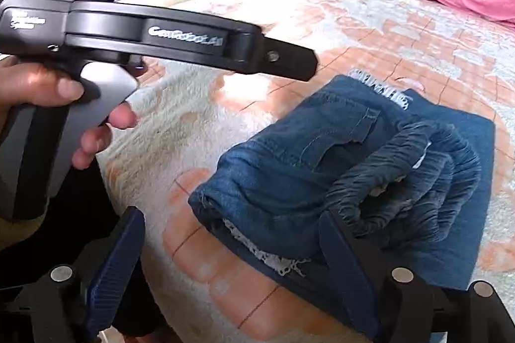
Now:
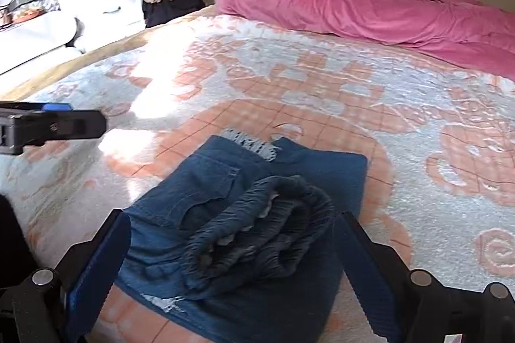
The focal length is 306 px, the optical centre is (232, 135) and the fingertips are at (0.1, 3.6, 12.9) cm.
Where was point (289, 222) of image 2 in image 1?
[439, 178]
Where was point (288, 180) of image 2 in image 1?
[445, 127]
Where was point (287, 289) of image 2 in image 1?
[425, 257]
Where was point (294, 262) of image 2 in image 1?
[447, 226]
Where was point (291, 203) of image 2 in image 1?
[443, 155]
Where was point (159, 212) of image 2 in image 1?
[290, 149]
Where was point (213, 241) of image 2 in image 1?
[371, 188]
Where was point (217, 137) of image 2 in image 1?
[345, 77]
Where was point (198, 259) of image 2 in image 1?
[354, 209]
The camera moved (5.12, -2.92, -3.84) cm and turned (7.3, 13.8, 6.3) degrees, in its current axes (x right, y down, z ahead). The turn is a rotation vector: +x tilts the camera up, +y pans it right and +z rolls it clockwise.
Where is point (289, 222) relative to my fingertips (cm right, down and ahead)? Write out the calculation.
Match in image 1: (439, 178)
Lens distortion: too large to triangulate
Depth by eye ≈ 22.8 cm
Right of the camera ≈ 4.5 cm
Down from the camera ≈ 6.7 cm
From the fingertips = (right, down, depth) - fingertips = (4.5, 6.7, 22.8) - (0.1, 3.6, 12.9) = (4.4, 3.1, 9.9) cm
Between the fingers? no
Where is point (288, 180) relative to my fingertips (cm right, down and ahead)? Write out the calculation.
Match in image 1: (445, 127)
Lens distortion: too large to triangulate
Depth by eye ≈ 23.0 cm
Right of the camera = (x - centre x) · depth / focal length = (288 - 232) · 23.0 / 306 = 4.2 cm
Down from the camera = (y - centre y) · depth / focal length = (180 - 135) · 23.0 / 306 = 3.4 cm
From the fingertips = (right, down, depth) - fingertips = (4.2, 3.4, 23.0) - (0.1, 3.6, 12.9) = (4.1, -0.2, 10.1) cm
Between the fingers? no
